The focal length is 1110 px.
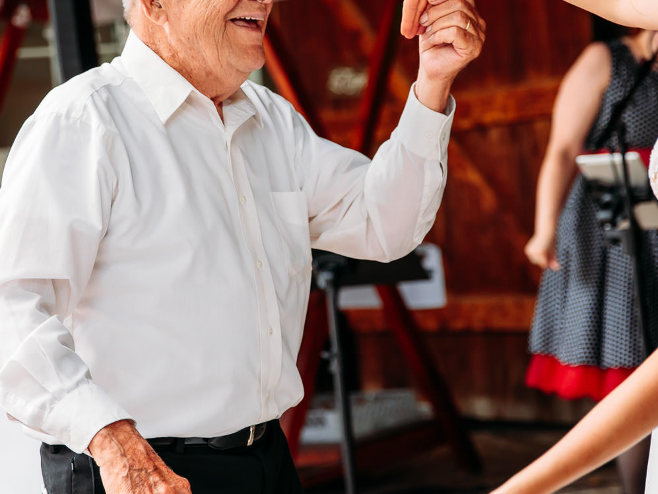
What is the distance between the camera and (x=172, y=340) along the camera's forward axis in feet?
5.44

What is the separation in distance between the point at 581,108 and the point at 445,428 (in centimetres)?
174

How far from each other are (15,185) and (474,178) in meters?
3.74

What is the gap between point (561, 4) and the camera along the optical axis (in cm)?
483

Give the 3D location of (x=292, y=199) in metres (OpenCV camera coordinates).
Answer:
(-0.06, -0.08, 1.87)

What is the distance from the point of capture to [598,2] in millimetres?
1804

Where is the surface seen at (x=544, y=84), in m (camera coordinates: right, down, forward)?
(0.96, -0.72, 4.89)

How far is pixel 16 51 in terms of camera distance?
4957 mm

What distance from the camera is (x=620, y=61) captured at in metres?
3.32

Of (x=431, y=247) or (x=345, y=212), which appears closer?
(x=345, y=212)

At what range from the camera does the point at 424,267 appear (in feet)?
13.2

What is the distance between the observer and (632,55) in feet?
10.9

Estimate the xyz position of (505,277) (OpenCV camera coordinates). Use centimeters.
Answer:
(82, 14, 517)

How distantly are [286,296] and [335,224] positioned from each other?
7.8 inches

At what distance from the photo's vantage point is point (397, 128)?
1.77 metres

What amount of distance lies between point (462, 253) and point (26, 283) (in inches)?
154

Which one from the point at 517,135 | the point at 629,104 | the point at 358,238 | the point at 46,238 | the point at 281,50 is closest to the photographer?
the point at 46,238

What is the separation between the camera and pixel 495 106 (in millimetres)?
5079

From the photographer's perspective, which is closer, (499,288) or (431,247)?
(431,247)

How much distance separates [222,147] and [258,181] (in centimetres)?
9

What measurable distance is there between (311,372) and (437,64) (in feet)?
7.77

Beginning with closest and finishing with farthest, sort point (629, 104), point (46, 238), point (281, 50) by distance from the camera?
1. point (46, 238)
2. point (629, 104)
3. point (281, 50)

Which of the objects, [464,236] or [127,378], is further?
[464,236]
